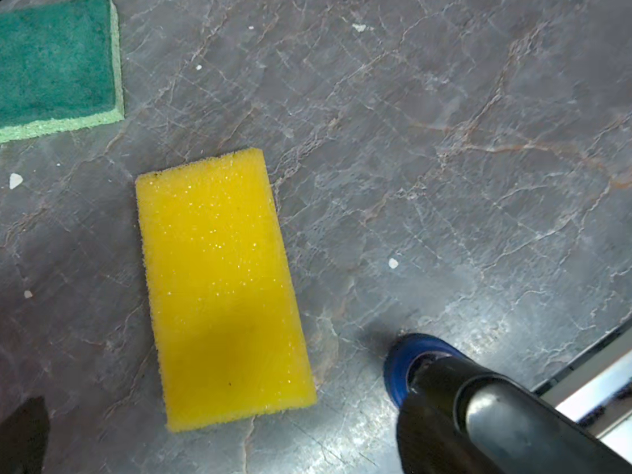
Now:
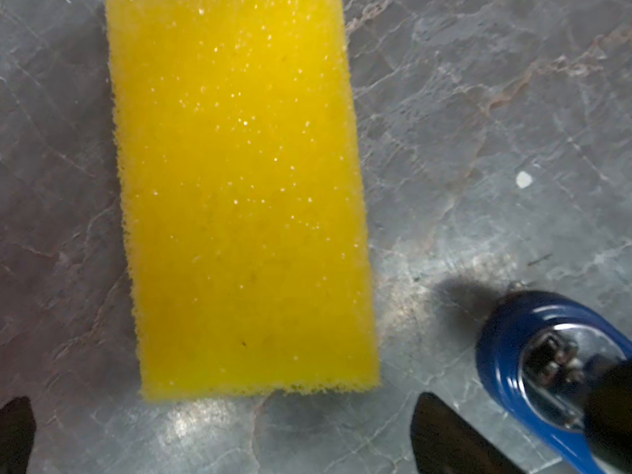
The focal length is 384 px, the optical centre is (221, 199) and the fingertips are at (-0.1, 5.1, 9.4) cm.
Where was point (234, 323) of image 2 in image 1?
[223, 371]
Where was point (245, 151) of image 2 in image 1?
[221, 263]
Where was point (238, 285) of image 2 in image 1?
[223, 347]
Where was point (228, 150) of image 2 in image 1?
[211, 264]
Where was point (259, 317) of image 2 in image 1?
[238, 366]
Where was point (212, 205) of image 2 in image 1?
[204, 297]
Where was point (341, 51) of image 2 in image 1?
[269, 202]
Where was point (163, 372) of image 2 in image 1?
[181, 410]
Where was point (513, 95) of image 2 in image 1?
[377, 213]
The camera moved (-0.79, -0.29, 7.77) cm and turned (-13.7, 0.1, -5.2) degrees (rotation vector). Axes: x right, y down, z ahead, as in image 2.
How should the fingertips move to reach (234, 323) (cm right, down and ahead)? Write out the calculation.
Match in image 1: (223, 371)
Lens distortion: small, but non-square pixels can throw off triangulation
Estimated depth ≈ 11.2 cm
Right of the camera ≈ 0.4 cm
Down from the camera ≈ 3.4 cm
Offset = (right, down, depth) − fingertips = (0.4, 3.4, 11.2) − (-0.1, 5.1, 9.4) = (0.5, -1.7, 1.8) cm
If I closed now, would that point be between the fingertips? no
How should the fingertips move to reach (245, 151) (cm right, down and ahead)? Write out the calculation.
Match in image 1: (221, 263)
Lens distortion: small
Corrected for the turn = (221, 263) rotated by (13.7, -0.1, 5.2) degrees = (219, 170)
Shift in x = 219 − 245 = -26 px
Pixels from centre = 219 − 221 = -2 px
Depth = (focal length × move right − pixels from centre × move ahead) / shift = (384 × (-0.79) − (-2) × 7.77) / (-26) = (-303.36 − (-15.54)) / (-26) = -287.82 / (-26) = 11.1 cm
Right of the camera = (x − centre x) × depth / focal length = (245 − 221) × 11.1 / 384 = 0.7 cm
Down from the camera = (y − centre y) × depth / focal length = (151 − 199) × 11.1 / 384 = -1.4 cm
Offset = (right, down, depth) − fingertips = (0.7, -1.4, 11.1) − (-0.1, 5.1, 9.4) = (0.8, -6.5, 1.7) cm
If I closed now, would that point be between the fingertips? no
